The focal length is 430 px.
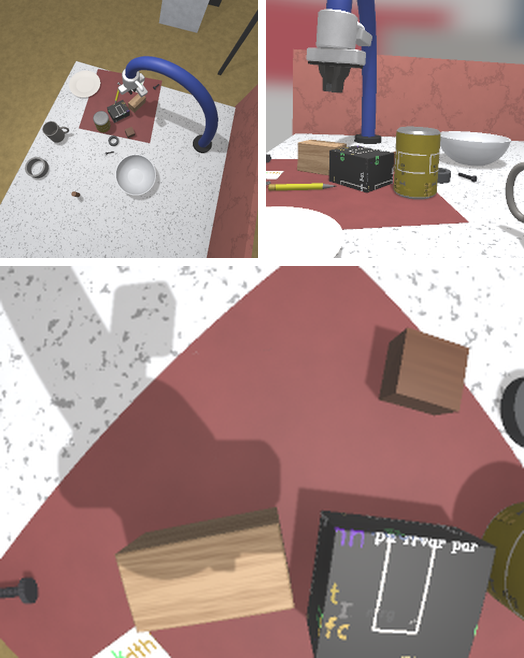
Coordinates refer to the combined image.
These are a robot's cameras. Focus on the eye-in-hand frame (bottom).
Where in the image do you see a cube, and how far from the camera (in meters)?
(425, 373), 0.222 meters

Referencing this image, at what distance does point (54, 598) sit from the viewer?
0.270 metres

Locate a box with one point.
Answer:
[396, 591]

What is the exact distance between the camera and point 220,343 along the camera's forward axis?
26.2 cm

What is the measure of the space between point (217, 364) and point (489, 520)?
0.206 meters

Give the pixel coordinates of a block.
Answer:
[207,571]

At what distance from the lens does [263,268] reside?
0.260 m

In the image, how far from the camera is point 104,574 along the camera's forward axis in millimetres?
269

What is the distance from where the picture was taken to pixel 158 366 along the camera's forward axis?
0.263 meters

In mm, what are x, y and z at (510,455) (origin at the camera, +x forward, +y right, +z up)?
(261, 170, 11)

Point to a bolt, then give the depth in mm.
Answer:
(24, 591), 252 mm

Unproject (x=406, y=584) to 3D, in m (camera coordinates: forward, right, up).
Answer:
(0.206, 0.075, -0.061)

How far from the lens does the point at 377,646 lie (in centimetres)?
20.8

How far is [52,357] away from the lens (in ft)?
0.867

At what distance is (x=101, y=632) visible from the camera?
271mm
